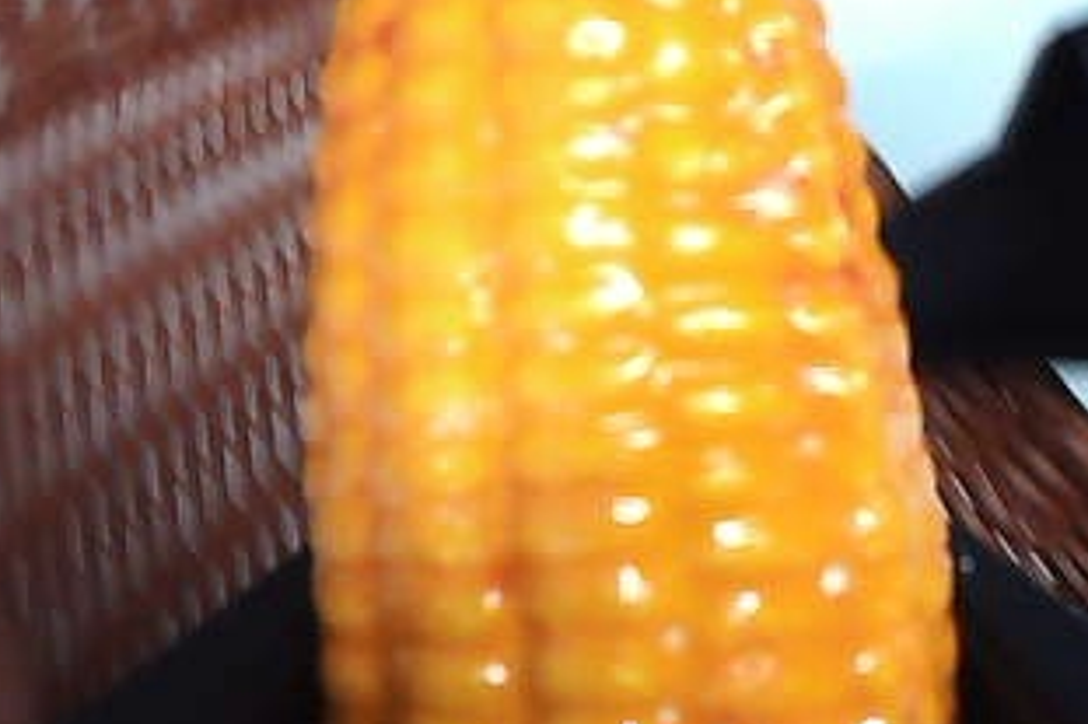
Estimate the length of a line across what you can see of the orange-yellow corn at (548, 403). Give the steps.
Real size ~ 4.0 cm
Endpoints: (308, 416), (913, 384)
Apparent size = sqrt((913 - 308)**2 + (416 - 384)**2) = 606 px
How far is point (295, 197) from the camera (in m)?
0.358
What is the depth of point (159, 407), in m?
0.319
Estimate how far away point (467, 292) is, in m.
0.096
